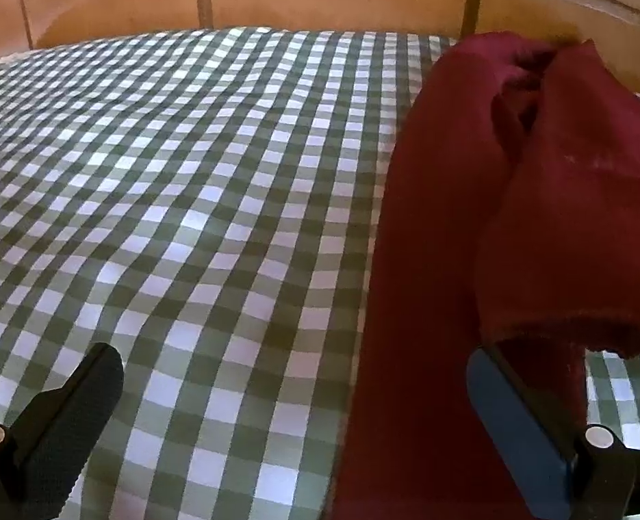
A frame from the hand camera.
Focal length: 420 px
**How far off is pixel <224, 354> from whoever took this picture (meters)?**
0.182 m

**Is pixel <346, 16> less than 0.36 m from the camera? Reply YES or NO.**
NO

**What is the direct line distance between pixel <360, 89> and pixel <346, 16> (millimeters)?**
197 mm

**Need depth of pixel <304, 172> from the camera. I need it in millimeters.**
287 mm

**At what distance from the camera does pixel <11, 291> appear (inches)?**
7.5 in

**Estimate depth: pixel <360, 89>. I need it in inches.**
14.7 in

